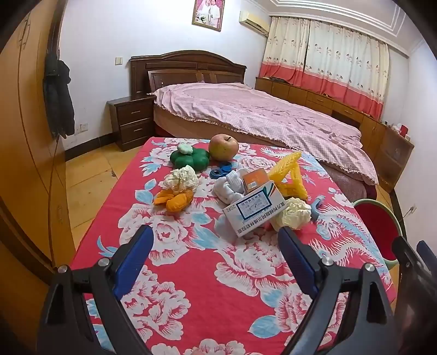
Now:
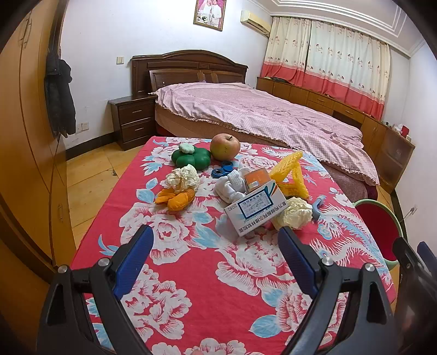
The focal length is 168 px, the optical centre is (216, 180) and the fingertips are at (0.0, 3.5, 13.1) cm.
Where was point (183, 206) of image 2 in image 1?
[181, 207]
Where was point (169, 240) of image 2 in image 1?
[168, 241]
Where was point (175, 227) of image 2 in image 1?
[174, 228]
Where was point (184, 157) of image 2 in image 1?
[182, 158]
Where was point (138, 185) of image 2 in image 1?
[136, 186]
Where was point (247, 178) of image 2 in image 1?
[245, 178]
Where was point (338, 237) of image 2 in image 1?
[337, 238]
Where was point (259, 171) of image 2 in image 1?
[258, 172]
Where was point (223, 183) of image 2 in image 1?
[222, 184]
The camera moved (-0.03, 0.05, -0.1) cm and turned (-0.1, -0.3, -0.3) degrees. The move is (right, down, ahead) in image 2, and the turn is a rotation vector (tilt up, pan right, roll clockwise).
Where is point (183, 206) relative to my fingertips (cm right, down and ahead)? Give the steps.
Match in image 1: (181, 207)
Lens distortion: small
Without the rotation = (181, 207) rotated by (0.1, 0.3, 0.3) degrees = (182, 206)
Disparity in x = 182 - 183 = -1 px, too small to triangulate
Depth by eye ≈ 26.6 cm
Right of the camera ≈ -5.4 cm
Down from the camera ≈ 4.2 cm
Offset = (right, down, depth) - fingertips = (-5.4, 4.2, 26.6) - (0.0, 3.5, 13.1) = (-5.4, 0.7, 13.5) cm
If I closed now, would that point be between the fingertips? no
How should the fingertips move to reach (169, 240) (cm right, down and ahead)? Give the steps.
Match in image 1: (168, 241)
Lens distortion: small
Without the rotation = (168, 241) rotated by (0.1, 0.3, 0.3) degrees = (169, 240)
Disparity in x = 169 - 169 = 0 px, too small to triangulate
Depth by eye ≈ 23.0 cm
Right of the camera ≈ -7.0 cm
Down from the camera ≈ 8.8 cm
Offset = (right, down, depth) - fingertips = (-7.0, 8.8, 23.0) - (0.0, 3.5, 13.1) = (-7.0, 5.3, 9.9) cm
If I closed now, would that point be between the fingertips? no
